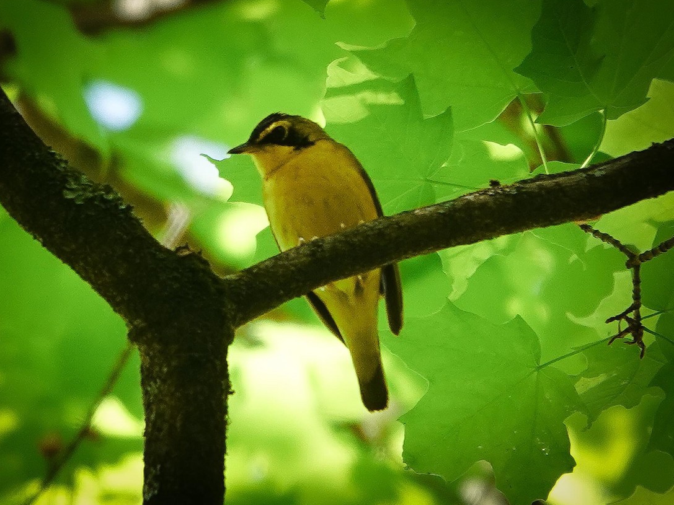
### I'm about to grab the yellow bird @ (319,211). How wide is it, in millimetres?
43 mm.

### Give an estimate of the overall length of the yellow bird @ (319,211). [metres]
0.123 m.

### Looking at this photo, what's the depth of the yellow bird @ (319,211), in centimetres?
39.0 cm.

